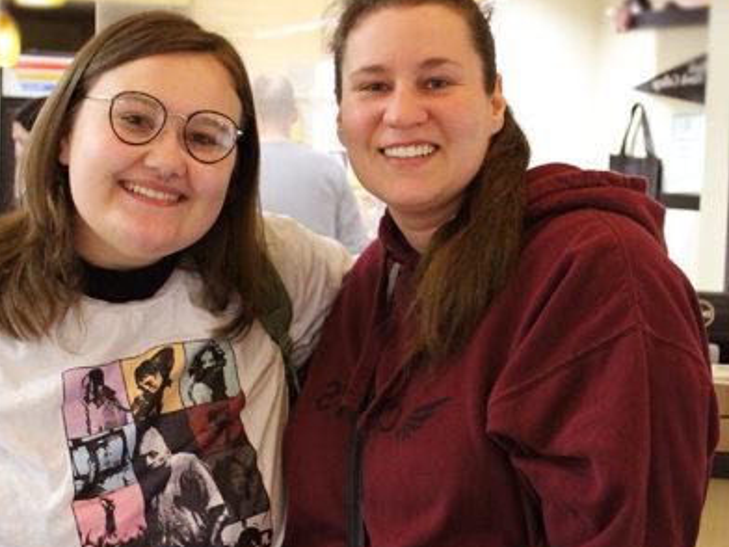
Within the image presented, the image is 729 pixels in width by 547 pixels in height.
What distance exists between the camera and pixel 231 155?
1322 mm

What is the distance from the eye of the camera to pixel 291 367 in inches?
59.6

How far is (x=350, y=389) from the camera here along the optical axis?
4.44ft

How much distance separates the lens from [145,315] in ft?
4.41

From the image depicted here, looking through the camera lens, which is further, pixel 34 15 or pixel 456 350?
pixel 34 15

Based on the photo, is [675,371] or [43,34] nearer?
[675,371]

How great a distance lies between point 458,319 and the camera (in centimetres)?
121

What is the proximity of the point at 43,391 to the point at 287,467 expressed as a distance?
35cm

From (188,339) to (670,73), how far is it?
2.46 metres

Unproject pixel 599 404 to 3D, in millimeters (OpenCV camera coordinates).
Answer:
(248, 139, 1081)

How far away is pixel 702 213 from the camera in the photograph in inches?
129

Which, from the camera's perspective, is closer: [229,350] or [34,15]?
[229,350]

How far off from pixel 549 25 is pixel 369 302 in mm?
2455

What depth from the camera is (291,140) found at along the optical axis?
343 centimetres

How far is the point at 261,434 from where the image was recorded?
4.51 feet

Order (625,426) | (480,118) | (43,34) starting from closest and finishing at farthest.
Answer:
(625,426)
(480,118)
(43,34)

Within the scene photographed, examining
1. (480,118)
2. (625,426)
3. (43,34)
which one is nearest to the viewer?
(625,426)

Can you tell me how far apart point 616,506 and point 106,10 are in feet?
6.09

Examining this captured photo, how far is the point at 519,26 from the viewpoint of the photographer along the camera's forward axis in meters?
3.55

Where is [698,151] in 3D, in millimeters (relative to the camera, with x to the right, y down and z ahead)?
(1066, -390, 3277)

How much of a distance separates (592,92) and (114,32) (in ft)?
8.81

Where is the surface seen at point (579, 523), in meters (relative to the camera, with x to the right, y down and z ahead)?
(0.23, 0.27, 1.11)

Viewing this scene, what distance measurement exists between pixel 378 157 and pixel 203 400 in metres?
0.40
